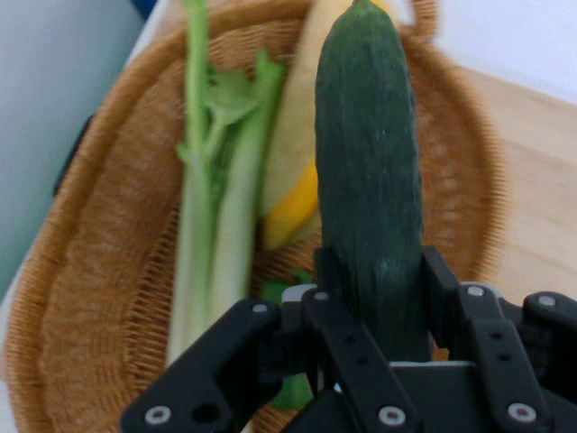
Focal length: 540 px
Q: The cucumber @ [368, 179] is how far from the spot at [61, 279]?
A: Around 27.7cm
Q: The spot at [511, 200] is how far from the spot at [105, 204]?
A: Around 29.2cm
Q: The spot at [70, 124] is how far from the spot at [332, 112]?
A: Around 46.3cm
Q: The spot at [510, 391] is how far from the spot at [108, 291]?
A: Around 34.4cm
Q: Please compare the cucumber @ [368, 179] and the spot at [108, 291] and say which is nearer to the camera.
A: The cucumber @ [368, 179]
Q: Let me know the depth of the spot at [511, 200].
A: Around 40.1cm
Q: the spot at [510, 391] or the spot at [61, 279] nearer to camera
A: The spot at [510, 391]
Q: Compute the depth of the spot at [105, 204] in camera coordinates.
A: Around 38.5cm
